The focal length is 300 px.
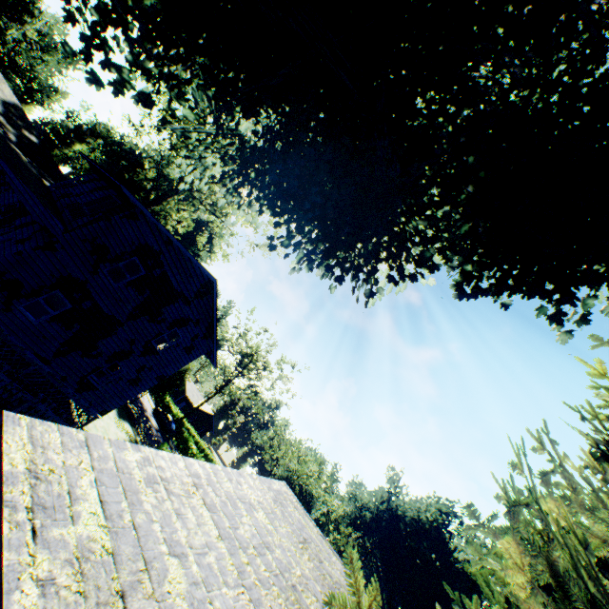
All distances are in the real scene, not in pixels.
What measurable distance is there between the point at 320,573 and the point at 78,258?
14.9 metres

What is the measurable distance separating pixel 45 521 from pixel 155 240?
14.7 meters

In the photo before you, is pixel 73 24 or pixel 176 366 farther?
pixel 176 366

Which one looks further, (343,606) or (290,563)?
(290,563)

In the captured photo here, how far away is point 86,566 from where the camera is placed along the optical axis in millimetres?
2549

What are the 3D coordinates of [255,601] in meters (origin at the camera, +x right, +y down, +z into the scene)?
(-0.60, 3.66, 3.75)

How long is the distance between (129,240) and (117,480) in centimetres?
1359

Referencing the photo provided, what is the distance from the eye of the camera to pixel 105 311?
1533cm

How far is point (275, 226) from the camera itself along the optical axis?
6.51m

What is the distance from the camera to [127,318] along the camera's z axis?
53.2ft

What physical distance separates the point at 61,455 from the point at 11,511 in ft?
2.82

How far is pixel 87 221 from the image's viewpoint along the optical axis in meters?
13.7

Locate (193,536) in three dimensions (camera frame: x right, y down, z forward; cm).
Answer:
(-140, 292, 384)

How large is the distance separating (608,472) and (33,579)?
25.6 ft

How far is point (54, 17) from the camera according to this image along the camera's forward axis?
215 feet

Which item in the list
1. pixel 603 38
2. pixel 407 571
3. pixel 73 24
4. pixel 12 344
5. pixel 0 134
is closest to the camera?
pixel 603 38

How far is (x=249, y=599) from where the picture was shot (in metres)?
3.70

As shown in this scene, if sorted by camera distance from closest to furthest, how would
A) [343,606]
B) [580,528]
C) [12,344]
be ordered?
[343,606], [580,528], [12,344]

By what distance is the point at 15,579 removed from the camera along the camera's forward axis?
212cm

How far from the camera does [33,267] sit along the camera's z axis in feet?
41.8

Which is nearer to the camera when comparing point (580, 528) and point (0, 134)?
point (580, 528)

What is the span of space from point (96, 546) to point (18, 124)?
42822 millimetres

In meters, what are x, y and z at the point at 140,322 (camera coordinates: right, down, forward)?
(-9.02, 0.97, 16.73)
